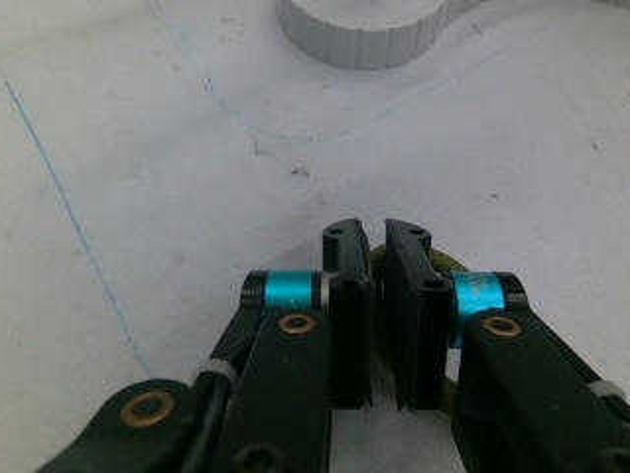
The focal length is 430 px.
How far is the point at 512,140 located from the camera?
0.131m

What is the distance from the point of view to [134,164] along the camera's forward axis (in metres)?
0.129

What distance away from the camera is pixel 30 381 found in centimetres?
10.6

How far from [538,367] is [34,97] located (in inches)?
6.21

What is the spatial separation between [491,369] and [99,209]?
11.0 centimetres

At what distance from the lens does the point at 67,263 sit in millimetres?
117

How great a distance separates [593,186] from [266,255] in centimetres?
9.9

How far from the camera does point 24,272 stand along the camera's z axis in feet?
0.382

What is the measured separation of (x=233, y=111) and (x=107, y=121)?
3.9cm

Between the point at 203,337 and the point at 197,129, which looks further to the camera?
the point at 197,129

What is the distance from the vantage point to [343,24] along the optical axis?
0.133 meters

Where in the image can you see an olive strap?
[445, 265]

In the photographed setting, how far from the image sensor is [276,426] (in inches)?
1.95

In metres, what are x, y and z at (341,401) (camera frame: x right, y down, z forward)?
(0.005, 0.030, 0.079)

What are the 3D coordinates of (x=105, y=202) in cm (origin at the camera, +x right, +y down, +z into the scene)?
(-6.0, -1.0, 12.4)

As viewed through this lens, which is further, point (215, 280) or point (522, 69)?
point (522, 69)

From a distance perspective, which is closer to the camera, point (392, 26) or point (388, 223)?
point (388, 223)

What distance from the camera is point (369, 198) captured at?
0.406 ft
